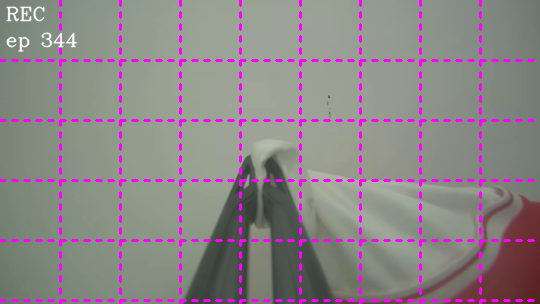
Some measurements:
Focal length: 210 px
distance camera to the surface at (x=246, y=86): 49.3 cm.
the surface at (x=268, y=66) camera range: 50.3 cm.
